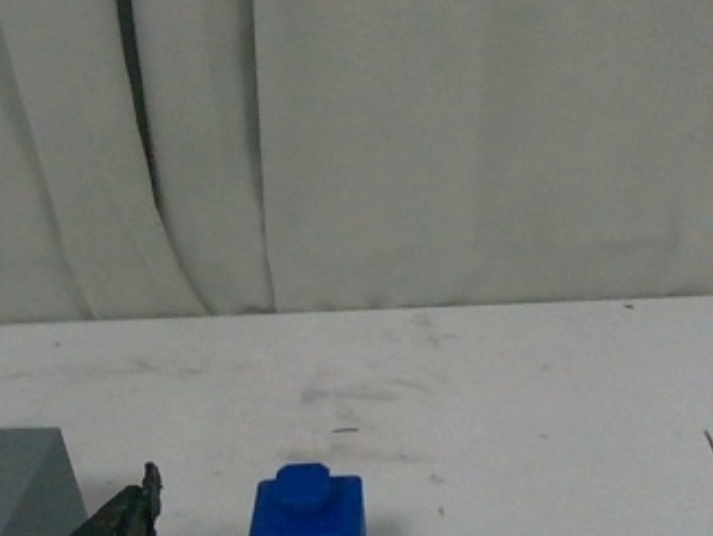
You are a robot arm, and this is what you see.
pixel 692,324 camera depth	23.5 inches
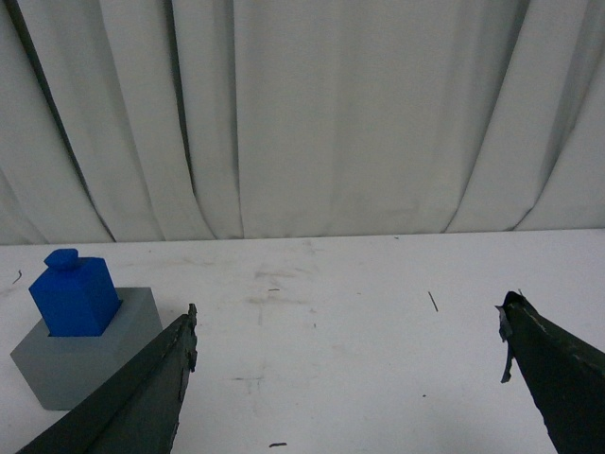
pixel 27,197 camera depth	21.7 inches
